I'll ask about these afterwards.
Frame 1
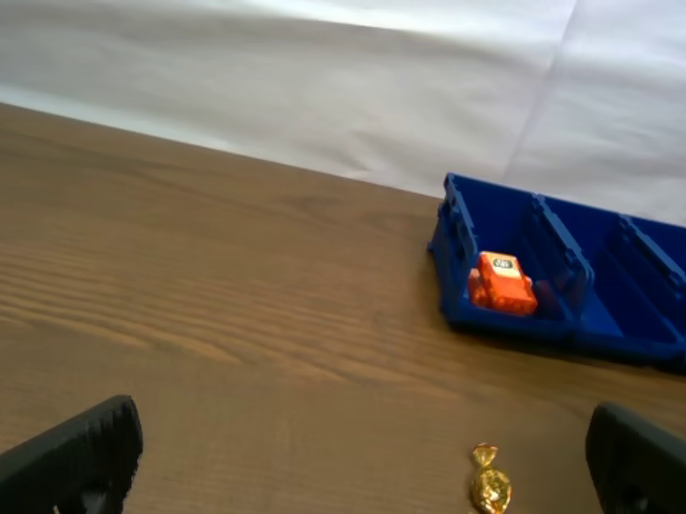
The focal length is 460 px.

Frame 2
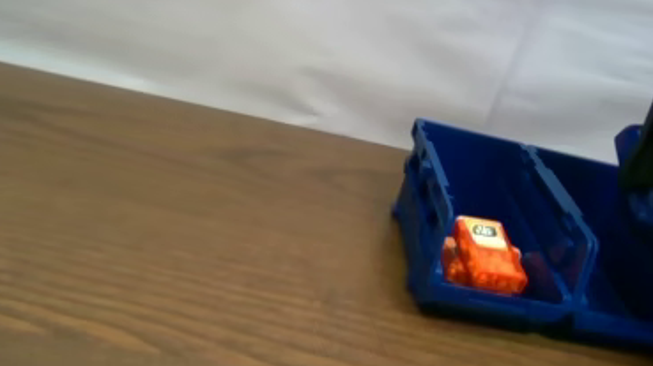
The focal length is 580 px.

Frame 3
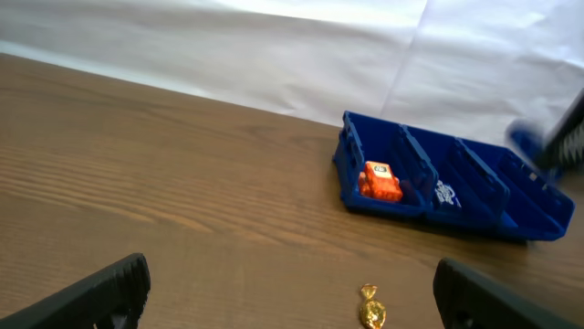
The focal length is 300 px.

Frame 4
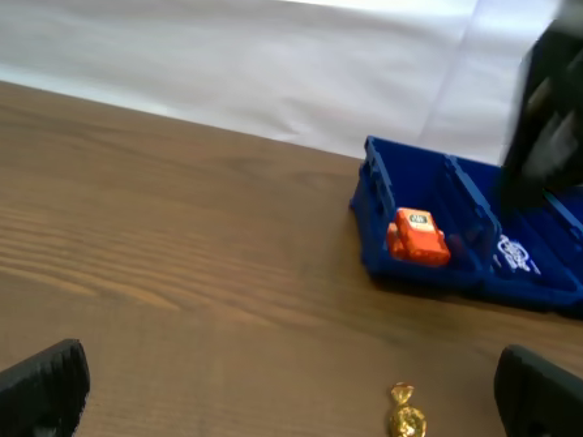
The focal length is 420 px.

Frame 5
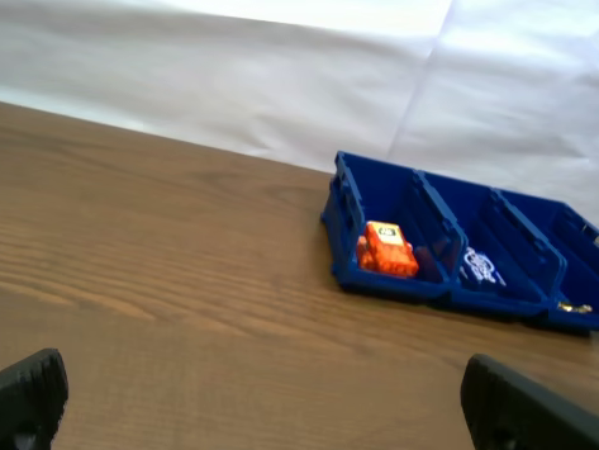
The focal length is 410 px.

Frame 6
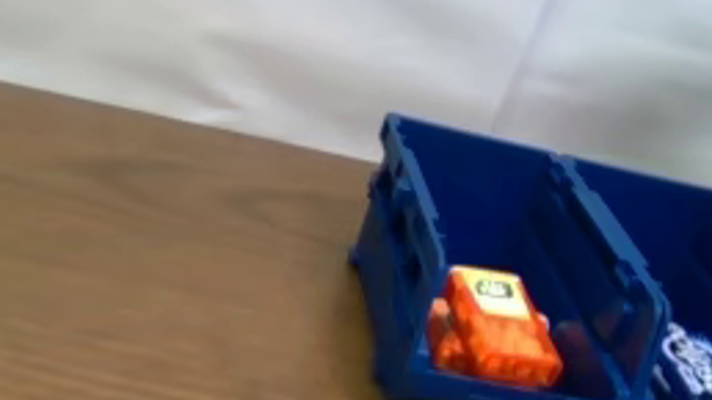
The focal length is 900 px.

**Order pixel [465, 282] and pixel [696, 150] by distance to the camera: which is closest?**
Pixel [465, 282].

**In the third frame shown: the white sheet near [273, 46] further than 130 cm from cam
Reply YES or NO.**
NO.

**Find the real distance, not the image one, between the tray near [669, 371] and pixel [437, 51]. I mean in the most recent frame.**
28.5 cm.

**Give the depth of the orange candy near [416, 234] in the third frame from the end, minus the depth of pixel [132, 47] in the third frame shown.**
-19.2 cm.

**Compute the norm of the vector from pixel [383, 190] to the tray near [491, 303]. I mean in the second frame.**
19.6 cm.

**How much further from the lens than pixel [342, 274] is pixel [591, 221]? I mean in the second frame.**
11.8 cm.

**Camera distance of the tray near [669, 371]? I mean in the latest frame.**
42.8 cm.

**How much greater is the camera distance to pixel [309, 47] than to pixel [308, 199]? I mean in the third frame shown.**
16.9 cm.

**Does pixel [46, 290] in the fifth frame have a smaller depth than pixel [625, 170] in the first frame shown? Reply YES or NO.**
YES.

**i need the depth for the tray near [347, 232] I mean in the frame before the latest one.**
41.0 cm.

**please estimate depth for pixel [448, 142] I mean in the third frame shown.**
50.0 cm.

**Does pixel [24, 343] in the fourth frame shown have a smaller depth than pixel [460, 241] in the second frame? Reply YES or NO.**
YES.

